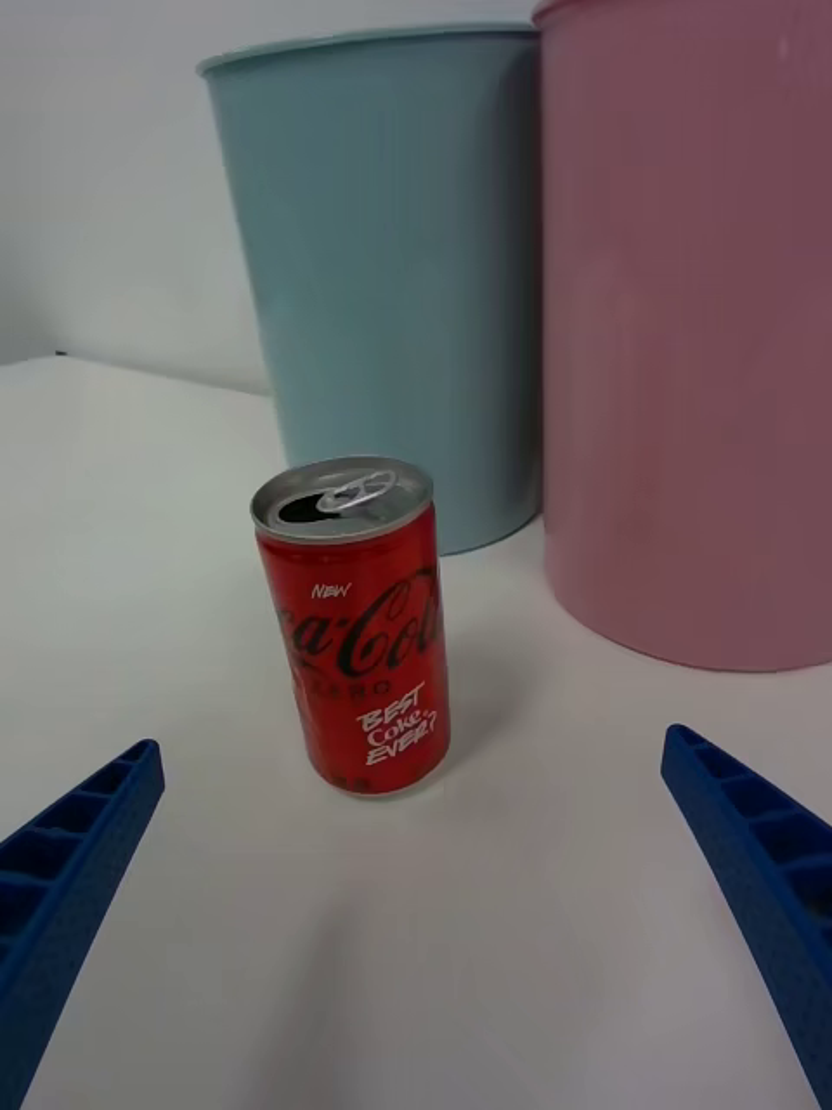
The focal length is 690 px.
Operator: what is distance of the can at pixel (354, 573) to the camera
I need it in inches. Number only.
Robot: 7.0
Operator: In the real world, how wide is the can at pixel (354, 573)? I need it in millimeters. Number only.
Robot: 47
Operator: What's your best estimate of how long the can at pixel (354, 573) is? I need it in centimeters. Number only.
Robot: 10.8
